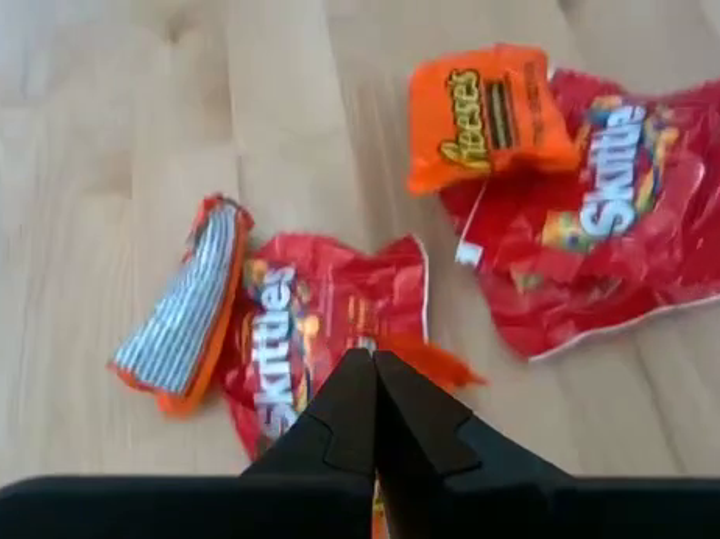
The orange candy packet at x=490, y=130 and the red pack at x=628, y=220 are 5.2 centimetres apart.
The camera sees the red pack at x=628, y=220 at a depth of 14.7 centimetres.
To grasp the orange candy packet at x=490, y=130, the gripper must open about 4.9 centimetres.
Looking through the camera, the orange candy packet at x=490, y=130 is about 17.0 centimetres away.
